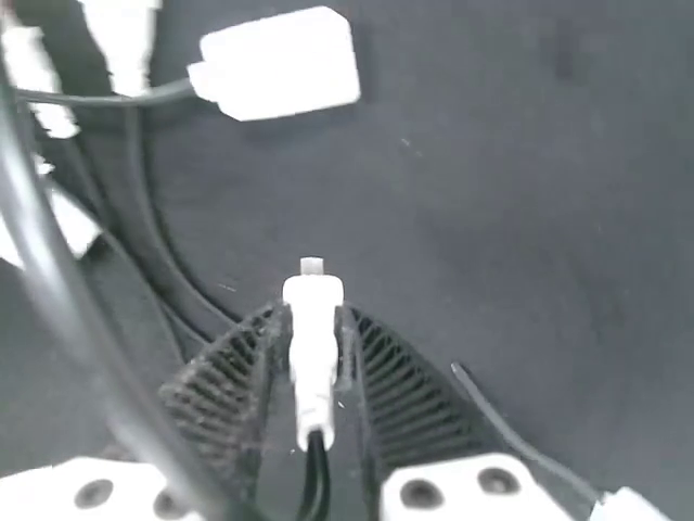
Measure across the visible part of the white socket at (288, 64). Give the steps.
Actual size ≈ 6.4 cm
Edges: (192, 83), (354, 51)
Apparent size = √((354 − 192)² + (83 − 51)²) = 165 px
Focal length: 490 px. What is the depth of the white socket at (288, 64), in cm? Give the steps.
Distance from the camera = focal length × actual size ÷ apparent size = 490 × 6.4 ÷ 165 = 19.0 cm
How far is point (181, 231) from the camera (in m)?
0.213
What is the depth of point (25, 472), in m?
0.246
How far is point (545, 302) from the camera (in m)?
0.236
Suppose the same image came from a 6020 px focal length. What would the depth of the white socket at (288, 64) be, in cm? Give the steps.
Distance from the camera = focal length × actual size ÷ apparent size = 6020 × 6.4 ÷ 165 = 233.5 cm
